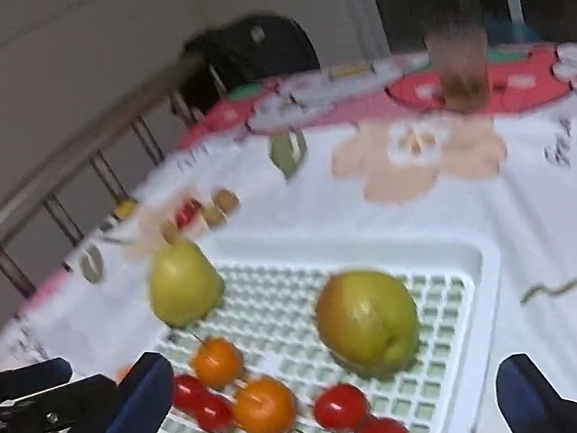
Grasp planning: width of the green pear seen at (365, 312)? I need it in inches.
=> 2.5 in
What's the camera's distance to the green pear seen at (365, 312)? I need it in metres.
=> 0.237 m
